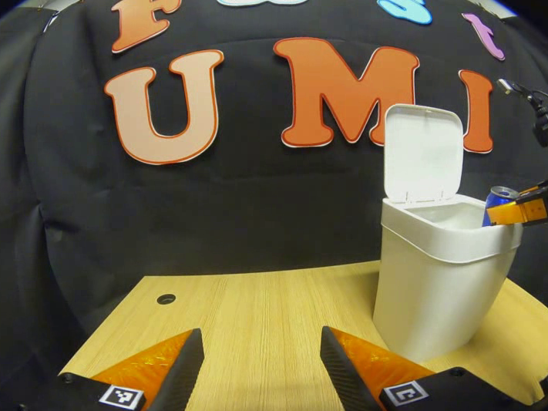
Need the closer of the white desktop bin at 438,284 and the wooden table at 260,306 to the camera.

The white desktop bin sits closer.

Need the closer of point 398,112 and point 292,131 to the camera.

Point 398,112 sits closer.

Need the closer of point 354,214 and point 326,394 to the camera.

Point 326,394 sits closer.

Need the closer of point 358,214 and point 298,362 to the camera.

Point 298,362 sits closer.

Give me the depth of point 157,174. Report lengths in mm. Roughly is fine.

Point 157,174 sits about 541 millimeters away.

How far is it from the wooden table at 260,306 over to the white desktop bin at 438,284? Report lengths in mm. Roughly is fine.

Best guess: 402 millimeters.

